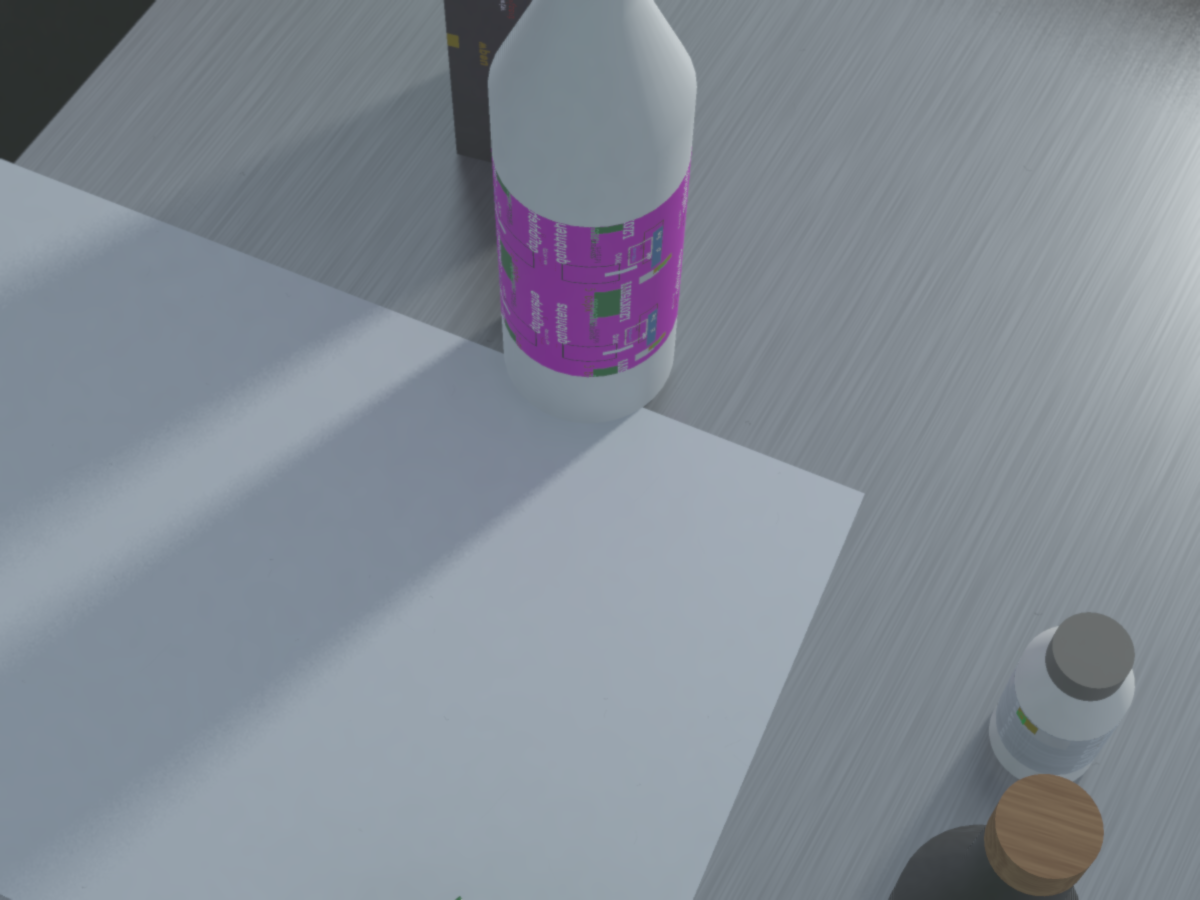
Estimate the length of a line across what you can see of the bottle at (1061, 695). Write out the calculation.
True size ~ 4.2 cm
Endpoints: (1015, 667), (1114, 729)
Apparent size = sqrt((1114 - 1015)**2 + (729 - 667)**2) = 117 px
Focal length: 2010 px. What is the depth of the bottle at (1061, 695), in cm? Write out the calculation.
Depth = focal length * true size / apparent size = 2010 * 4.2 / 117 = 72.2 cm
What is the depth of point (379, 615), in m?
0.832
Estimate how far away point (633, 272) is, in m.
0.777
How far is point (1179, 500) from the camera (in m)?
0.862
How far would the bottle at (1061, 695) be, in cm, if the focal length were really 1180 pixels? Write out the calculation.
Depth = focal length * true size / apparent size = 1180 * 4.2 / 117 = 42.4 cm
